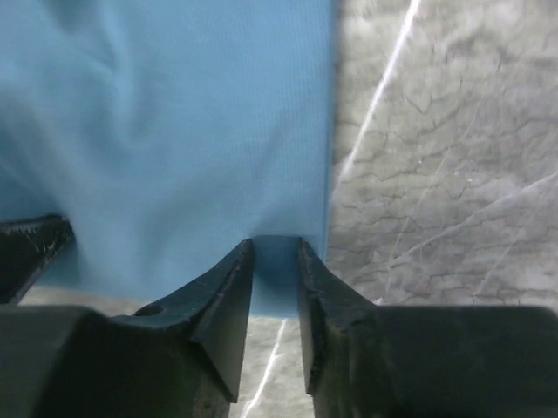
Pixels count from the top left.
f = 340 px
The teal fabric located at (174,113) has a depth from the camera of 15.3 centimeters.
Ranking the point at (118,399) and the point at (255,111) by depth, the farther comes out as the point at (255,111).
In camera coordinates, the point at (85,37) has a depth of 15.0 centimeters.
By my estimate, the point at (351,165) is 14.8 centimeters from the camera.
